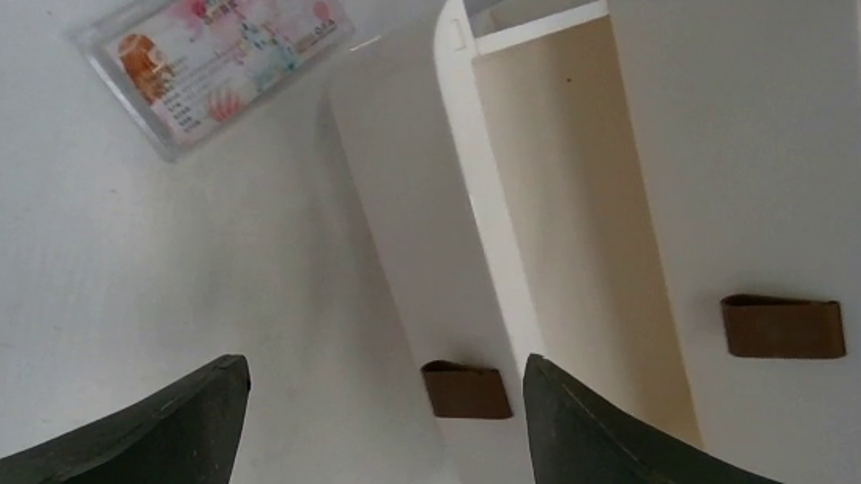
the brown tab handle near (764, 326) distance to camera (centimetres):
20.8
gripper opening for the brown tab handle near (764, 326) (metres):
0.021
